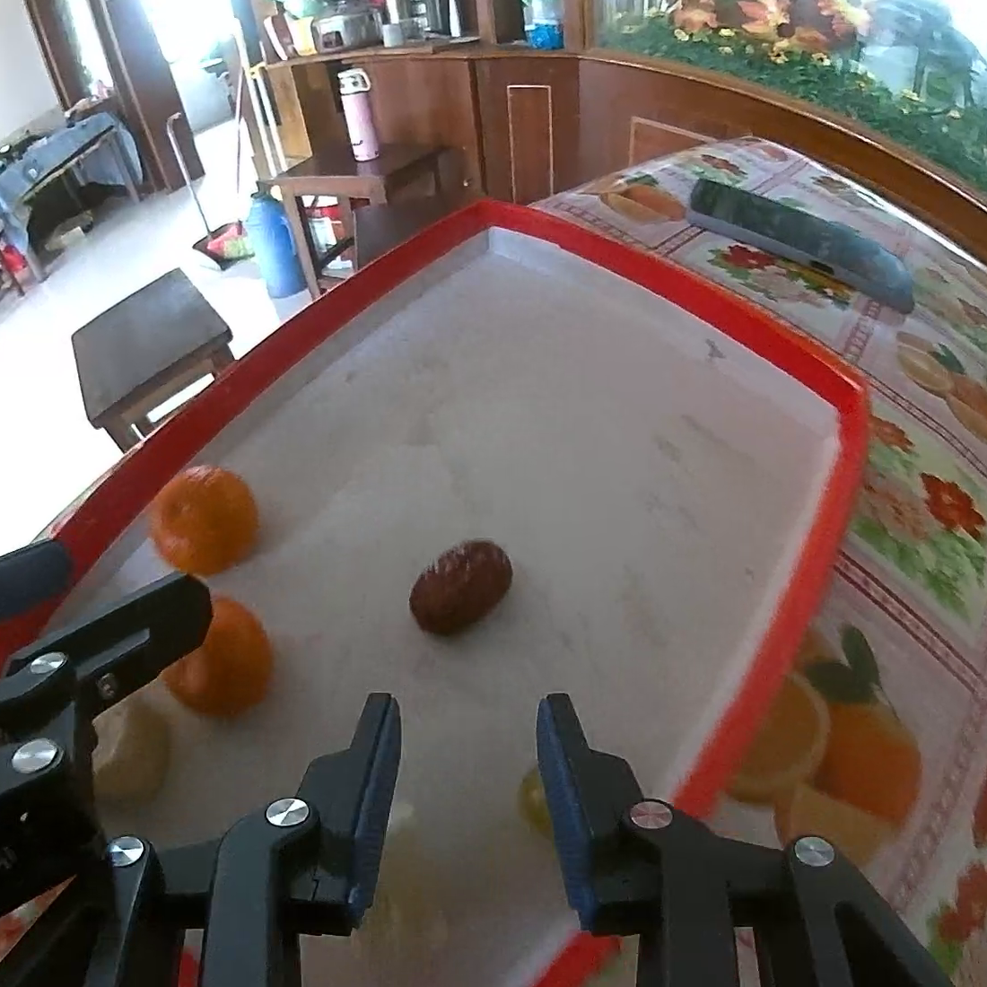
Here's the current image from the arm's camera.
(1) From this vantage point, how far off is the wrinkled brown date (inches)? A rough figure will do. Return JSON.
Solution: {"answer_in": 6}
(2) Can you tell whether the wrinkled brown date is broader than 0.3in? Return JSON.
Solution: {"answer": true}
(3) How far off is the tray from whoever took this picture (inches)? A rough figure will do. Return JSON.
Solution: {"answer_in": 8}
